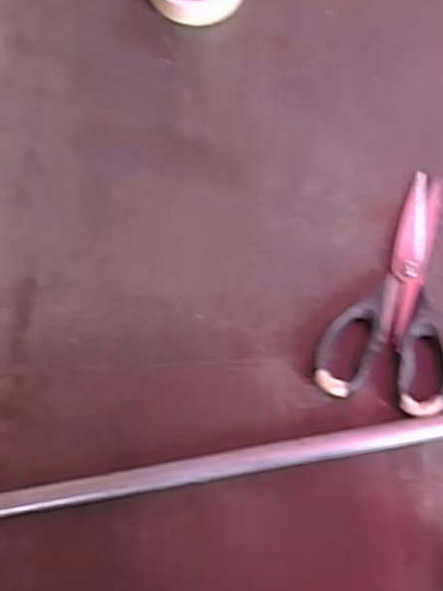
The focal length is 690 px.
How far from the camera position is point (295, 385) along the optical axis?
56.2 cm

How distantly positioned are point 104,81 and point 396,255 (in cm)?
32.1

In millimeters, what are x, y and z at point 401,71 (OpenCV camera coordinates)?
(167, -207, 661)

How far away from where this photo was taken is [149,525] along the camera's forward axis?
0.522 metres

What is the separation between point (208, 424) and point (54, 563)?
0.160 meters

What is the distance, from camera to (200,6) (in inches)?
27.35

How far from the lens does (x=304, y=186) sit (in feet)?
2.061

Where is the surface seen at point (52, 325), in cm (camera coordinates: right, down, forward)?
(-14.3, 2.6, 59.2)

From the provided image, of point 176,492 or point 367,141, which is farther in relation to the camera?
point 367,141

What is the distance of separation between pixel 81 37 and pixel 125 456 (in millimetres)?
408

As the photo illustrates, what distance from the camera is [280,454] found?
1.752 feet

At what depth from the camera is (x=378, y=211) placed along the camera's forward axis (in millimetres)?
610

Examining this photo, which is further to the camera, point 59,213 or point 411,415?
point 59,213

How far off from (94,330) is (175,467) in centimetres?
14.0

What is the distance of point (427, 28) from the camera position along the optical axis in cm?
67.9

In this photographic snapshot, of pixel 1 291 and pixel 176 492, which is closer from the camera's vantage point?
pixel 176 492

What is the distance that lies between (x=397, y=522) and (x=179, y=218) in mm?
319

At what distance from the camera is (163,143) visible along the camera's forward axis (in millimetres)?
655

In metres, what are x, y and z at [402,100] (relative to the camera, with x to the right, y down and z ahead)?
(0.167, -0.179, 0.653)

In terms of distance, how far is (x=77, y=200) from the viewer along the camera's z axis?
0.641m

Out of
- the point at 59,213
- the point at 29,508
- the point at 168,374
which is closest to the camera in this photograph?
the point at 29,508

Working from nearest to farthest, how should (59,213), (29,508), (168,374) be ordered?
(29,508)
(168,374)
(59,213)

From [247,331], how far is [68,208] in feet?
0.657
